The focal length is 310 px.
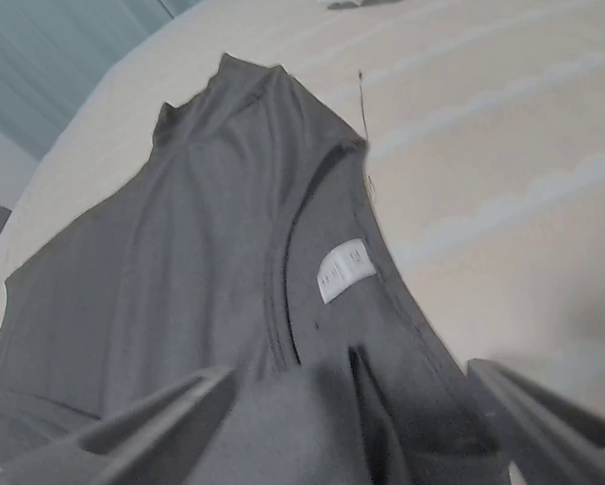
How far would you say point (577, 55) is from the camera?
0.14m

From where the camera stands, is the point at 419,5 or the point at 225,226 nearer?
the point at 225,226

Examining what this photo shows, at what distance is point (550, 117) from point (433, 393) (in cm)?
15.9

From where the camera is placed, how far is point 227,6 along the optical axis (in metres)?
0.67

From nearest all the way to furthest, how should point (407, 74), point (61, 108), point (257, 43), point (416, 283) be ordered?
point (416, 283) → point (407, 74) → point (257, 43) → point (61, 108)

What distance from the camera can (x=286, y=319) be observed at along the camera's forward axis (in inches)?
6.29

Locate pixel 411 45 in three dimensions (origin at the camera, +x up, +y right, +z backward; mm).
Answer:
(167, 90, -223)

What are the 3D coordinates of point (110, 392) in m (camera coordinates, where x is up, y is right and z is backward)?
(-0.108, -0.138, -0.197)

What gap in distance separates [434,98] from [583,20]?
150mm

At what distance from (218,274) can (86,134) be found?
0.74m

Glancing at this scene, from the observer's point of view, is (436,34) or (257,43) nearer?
(436,34)

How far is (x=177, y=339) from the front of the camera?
190 millimetres

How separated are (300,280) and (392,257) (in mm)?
50

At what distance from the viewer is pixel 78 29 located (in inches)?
51.00

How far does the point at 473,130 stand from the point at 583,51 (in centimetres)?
11.1

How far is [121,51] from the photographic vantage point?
1.44m

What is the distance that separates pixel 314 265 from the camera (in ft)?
0.55

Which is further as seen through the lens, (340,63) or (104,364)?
(340,63)

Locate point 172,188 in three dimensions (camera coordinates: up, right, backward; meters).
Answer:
(0.048, -0.122, -0.280)

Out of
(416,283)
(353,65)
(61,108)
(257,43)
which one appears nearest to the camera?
(416,283)

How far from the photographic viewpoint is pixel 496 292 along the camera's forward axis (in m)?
0.12

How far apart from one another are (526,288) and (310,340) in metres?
0.10

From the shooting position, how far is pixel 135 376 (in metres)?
0.19
